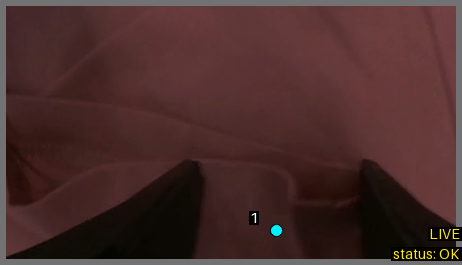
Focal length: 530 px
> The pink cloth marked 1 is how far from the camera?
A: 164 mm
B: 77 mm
A: 164 mm
